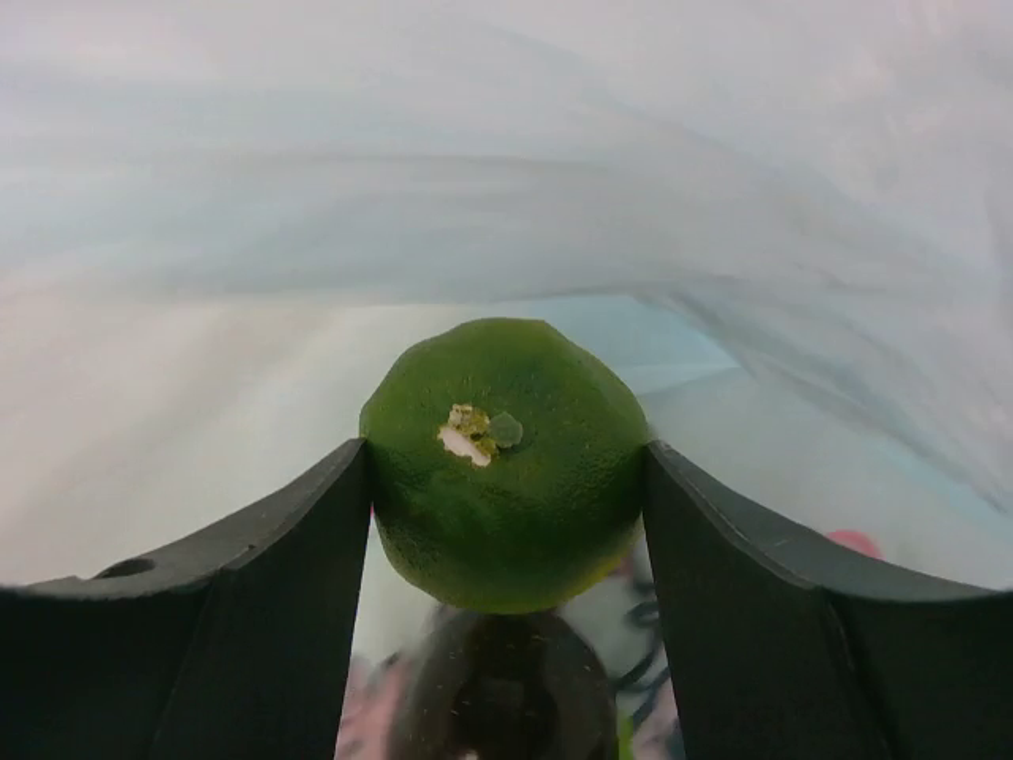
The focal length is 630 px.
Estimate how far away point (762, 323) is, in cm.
23.8
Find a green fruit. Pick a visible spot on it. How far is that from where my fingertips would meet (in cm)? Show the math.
Where the fingertips would meet: pixel (504, 451), depth ≈ 14.9 cm
Green fruit: pixel (504, 523), depth ≈ 12.9 cm
Forward = object depth - fingertip depth = 12.9 - 14.9 = -2.0 cm
Right of the fingertips ≈ 0.0 cm
Down from the fingertips ≈ 1.3 cm
Straight-line distance = √(forward² + right² + down²) = √((-2.0)² + 0.0² + 1.3²) = 2.4 cm
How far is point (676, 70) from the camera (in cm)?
27.1
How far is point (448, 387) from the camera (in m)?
0.139
